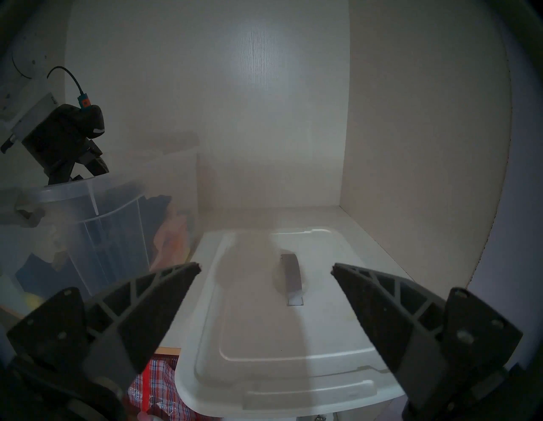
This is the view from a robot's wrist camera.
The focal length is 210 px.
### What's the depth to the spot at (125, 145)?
Somewhere near 63.0 centimeters.

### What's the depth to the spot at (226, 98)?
Somewhere near 59.9 centimeters.

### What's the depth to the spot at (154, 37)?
Somewhere near 51.8 centimeters.

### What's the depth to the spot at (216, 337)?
Somewhere near 25.2 centimeters.

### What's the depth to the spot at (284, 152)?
Somewhere near 66.4 centimeters.

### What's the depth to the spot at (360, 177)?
Somewhere near 57.4 centimeters.

